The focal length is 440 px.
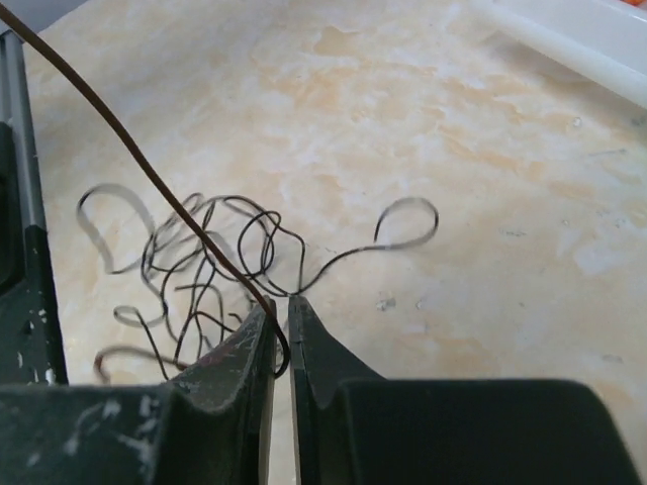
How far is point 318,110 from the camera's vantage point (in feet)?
0.905

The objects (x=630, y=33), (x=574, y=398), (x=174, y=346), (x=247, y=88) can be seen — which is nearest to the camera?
(x=574, y=398)

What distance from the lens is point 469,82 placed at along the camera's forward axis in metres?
0.251

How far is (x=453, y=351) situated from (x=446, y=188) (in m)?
0.082

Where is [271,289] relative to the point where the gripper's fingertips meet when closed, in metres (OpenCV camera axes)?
(-0.013, 0.002, 0.071)

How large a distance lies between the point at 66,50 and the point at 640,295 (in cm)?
52.0

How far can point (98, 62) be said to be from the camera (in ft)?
1.313

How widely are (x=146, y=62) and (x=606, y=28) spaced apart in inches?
13.26

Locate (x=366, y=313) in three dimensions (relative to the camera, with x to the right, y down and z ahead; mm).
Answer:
(19, 32, 199)

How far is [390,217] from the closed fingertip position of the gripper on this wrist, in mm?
92

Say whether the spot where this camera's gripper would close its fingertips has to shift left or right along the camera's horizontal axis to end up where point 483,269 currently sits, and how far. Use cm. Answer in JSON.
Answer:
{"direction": "right", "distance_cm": 8.2}

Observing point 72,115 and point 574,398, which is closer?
point 574,398

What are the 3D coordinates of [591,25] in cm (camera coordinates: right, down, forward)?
(11.5, -9.4, 19.4)

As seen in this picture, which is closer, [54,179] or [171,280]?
[171,280]

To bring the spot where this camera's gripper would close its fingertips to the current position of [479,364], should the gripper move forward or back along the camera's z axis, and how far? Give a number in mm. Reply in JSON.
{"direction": "forward", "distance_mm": 27}

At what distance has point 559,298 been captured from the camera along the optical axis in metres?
0.179

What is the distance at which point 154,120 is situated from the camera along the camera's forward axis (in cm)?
32.5

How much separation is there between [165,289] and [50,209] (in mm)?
142

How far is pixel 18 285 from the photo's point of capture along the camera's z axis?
27.5 cm

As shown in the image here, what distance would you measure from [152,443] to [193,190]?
255 millimetres

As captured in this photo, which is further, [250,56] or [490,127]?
[250,56]

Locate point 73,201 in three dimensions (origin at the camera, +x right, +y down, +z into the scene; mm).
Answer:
(-182, -30, 305)

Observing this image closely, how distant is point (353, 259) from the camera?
0.215 meters

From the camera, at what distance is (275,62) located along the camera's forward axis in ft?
1.033

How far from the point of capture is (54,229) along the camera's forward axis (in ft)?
0.970

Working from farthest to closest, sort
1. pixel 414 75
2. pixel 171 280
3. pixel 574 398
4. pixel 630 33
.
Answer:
pixel 414 75 → pixel 171 280 → pixel 630 33 → pixel 574 398

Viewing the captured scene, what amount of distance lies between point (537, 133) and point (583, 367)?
0.115 meters
